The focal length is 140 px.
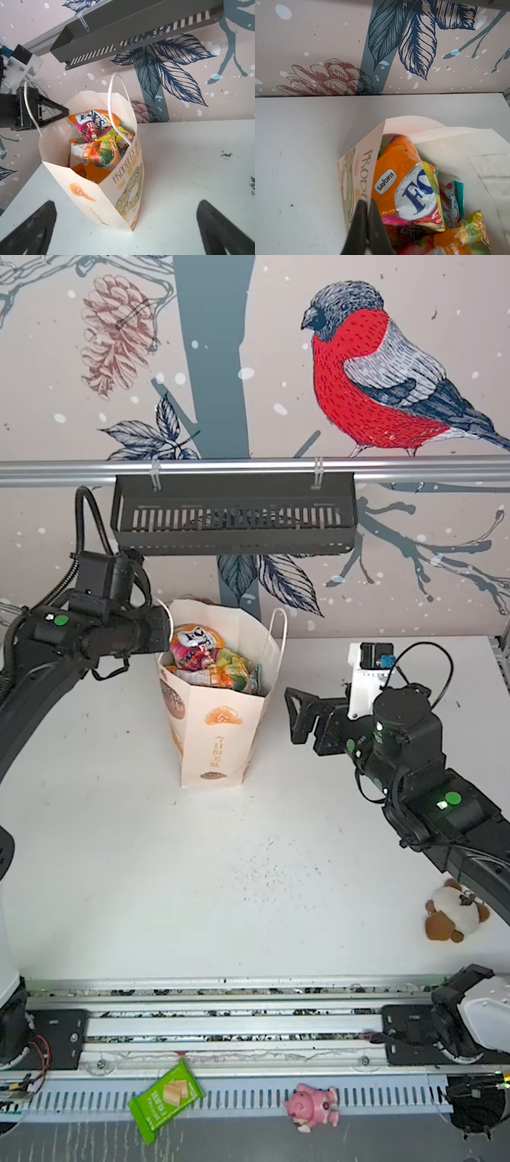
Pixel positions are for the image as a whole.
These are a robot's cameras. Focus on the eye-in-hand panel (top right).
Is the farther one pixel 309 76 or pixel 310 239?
pixel 309 76

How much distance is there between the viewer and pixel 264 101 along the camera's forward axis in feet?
1.133

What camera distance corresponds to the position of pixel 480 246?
17.4 cm

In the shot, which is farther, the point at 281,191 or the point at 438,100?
the point at 438,100

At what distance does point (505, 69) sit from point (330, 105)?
588mm

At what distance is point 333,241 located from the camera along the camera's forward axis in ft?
0.983

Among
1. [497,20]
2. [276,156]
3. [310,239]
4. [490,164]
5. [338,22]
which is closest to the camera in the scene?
[490,164]

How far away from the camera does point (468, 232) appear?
0.177 meters

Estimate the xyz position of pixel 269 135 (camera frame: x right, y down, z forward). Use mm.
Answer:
(-281, 18, 324)

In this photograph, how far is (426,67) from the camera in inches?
17.18

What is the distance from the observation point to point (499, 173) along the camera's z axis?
0.195 m

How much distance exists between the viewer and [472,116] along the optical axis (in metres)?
0.553

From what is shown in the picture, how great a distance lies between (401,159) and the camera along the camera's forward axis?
15.3 cm

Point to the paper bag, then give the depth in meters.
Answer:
(493,165), 0.194 meters

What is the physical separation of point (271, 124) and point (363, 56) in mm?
281

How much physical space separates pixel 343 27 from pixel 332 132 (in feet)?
0.754

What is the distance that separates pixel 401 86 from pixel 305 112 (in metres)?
0.306

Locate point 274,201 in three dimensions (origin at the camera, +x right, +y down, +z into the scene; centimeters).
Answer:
(-23.4, 14.9, 28.6)
